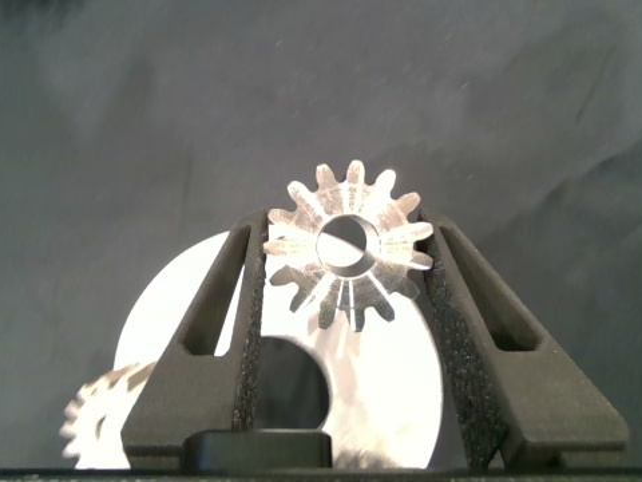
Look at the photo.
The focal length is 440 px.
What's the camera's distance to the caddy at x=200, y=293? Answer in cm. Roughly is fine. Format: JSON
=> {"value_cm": null}
